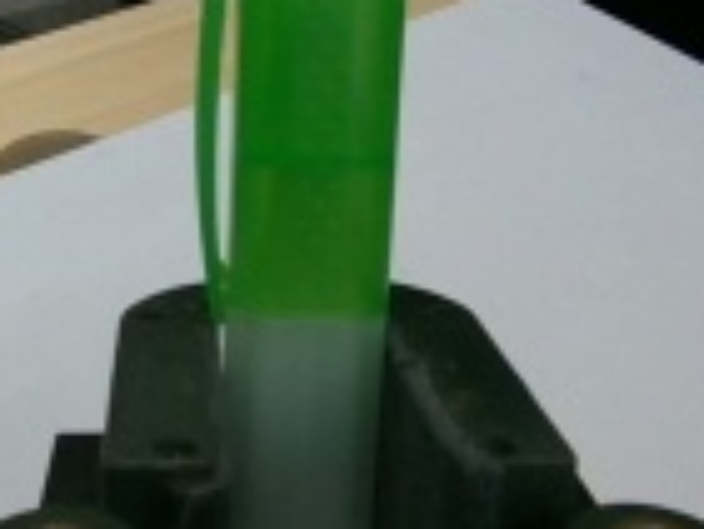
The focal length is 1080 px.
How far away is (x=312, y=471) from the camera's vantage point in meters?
0.09

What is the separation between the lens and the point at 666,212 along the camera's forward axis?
396 millimetres

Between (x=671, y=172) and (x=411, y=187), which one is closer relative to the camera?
(x=411, y=187)

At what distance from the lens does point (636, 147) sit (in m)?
0.43

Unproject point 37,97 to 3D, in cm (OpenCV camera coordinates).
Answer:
(-12.4, -6.6, 41.4)

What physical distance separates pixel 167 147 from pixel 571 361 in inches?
5.96

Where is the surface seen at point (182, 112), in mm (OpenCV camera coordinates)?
(-62, -55, 389)

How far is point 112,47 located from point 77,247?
15.5 cm

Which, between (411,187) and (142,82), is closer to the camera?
(411,187)

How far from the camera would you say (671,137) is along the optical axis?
437 mm

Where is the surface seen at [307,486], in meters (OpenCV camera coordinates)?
(-0.004, 0.019, 0.090)

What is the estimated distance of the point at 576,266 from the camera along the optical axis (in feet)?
1.19

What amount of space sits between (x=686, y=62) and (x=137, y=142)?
246 mm

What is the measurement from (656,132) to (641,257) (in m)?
0.08

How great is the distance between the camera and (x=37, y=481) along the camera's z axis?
254 millimetres

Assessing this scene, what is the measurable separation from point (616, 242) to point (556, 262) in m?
0.03

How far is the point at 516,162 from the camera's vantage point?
40.3 centimetres

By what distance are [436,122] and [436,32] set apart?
0.07 meters

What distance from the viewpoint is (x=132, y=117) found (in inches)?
16.33

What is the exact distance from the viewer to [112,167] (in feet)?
1.17
